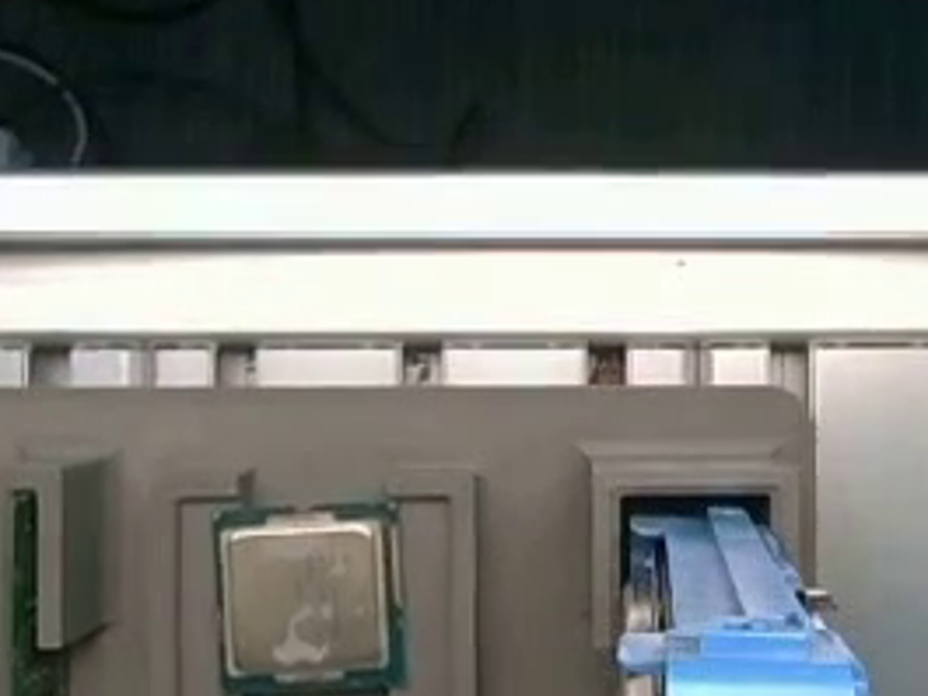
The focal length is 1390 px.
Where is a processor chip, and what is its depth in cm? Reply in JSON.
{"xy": [313, 599], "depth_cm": 27.7}
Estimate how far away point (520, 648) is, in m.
0.290
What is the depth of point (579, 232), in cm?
30.2
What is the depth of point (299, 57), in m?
1.115
